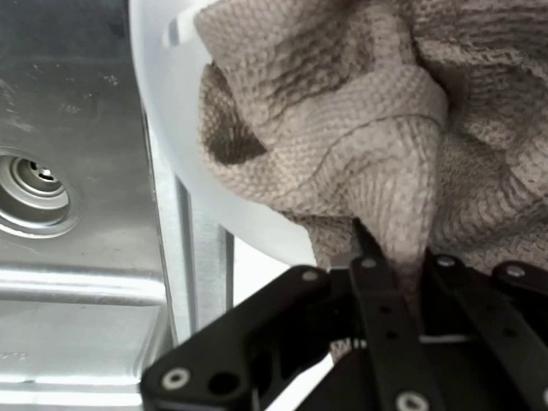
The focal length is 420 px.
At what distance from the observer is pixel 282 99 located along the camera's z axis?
14.6 cm

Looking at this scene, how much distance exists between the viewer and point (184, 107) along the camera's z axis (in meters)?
0.176

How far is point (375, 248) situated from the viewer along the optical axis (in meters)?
0.137

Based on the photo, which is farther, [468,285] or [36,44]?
[36,44]

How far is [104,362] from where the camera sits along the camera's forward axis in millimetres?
494

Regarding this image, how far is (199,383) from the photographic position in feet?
0.277

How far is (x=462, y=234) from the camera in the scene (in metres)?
0.147

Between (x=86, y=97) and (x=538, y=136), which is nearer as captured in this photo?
(x=538, y=136)

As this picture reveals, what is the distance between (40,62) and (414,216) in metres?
0.351

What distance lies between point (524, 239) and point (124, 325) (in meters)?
0.466

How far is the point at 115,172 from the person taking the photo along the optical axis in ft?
1.424

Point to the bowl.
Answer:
(264, 228)

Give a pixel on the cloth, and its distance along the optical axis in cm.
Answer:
[390, 113], 12.5 cm

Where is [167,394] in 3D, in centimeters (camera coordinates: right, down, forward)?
(-2.0, 3.6, 8.2)

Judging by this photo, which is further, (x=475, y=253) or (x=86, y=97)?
(x=86, y=97)

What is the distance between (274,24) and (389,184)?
0.063 m

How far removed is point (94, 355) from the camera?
498 mm

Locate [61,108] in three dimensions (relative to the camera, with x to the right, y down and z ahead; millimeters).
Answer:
(-186, -85, 386)

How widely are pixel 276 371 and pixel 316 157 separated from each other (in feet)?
0.221
